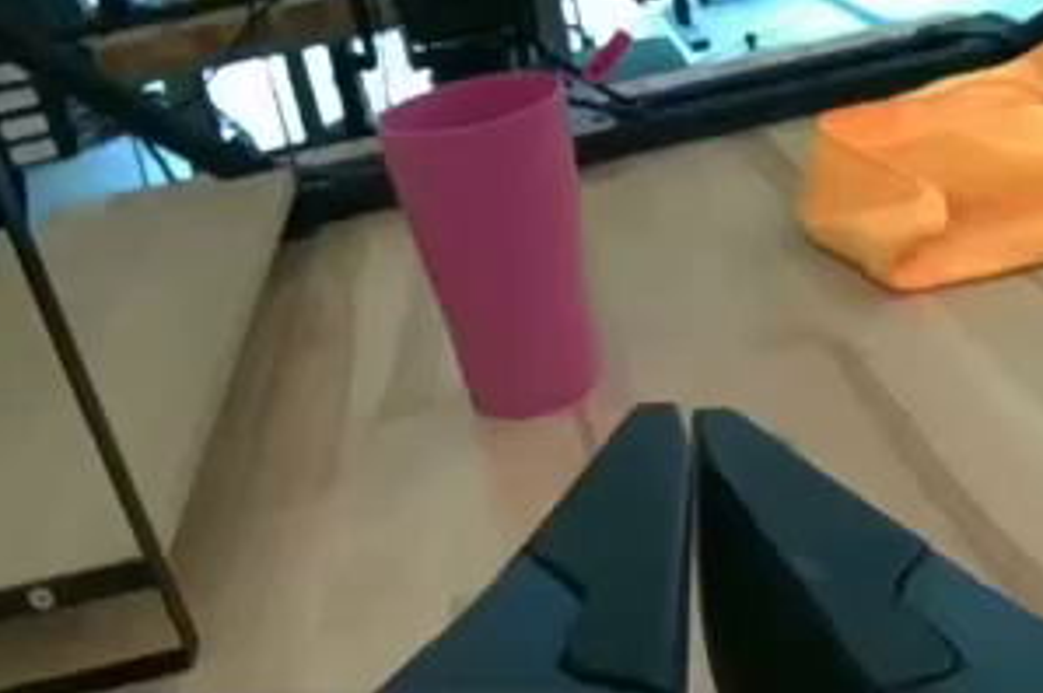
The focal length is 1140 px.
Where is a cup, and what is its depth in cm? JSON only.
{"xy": [481, 152], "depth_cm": 42.7}
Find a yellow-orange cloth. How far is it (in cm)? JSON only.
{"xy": [978, 176], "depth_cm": 55.7}
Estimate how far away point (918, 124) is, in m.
0.600
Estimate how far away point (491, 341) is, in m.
0.467
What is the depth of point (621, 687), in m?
0.059
